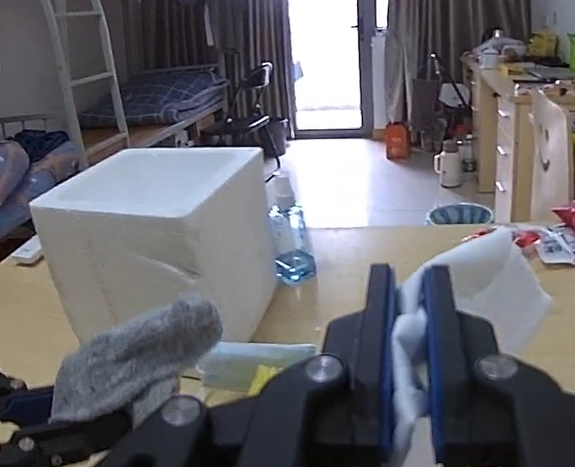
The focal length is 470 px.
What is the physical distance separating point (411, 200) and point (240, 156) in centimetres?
226.6

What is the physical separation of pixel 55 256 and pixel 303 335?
24.7cm

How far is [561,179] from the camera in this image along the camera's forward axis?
85.0cm

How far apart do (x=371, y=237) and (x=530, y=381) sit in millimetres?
552

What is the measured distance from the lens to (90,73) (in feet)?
11.043

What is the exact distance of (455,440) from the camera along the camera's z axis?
0.068 m

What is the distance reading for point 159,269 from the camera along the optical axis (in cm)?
35.4

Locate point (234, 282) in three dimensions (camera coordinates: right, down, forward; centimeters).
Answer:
(-4.8, 4.4, 41.3)

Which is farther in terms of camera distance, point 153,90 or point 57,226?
point 153,90

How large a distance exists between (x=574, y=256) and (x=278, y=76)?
358.6cm

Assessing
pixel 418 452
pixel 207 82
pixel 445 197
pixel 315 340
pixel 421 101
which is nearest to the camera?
pixel 418 452

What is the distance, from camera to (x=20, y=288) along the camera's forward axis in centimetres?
57.2

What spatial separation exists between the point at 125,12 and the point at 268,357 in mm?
4134

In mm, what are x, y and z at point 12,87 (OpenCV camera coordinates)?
(-1910, -840, 2609)

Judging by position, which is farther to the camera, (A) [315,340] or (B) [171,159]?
(B) [171,159]

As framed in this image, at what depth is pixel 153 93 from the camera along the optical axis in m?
3.393

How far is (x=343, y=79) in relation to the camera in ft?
12.411

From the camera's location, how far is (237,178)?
413mm

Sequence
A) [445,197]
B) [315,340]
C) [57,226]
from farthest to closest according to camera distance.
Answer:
[445,197], [315,340], [57,226]

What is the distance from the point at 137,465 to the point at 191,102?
3.425 m

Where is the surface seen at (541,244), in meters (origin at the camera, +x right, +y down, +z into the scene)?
(0.305, 0.020, 0.505)

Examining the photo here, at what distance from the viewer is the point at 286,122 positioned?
388.0 cm

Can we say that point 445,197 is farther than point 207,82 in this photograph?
No
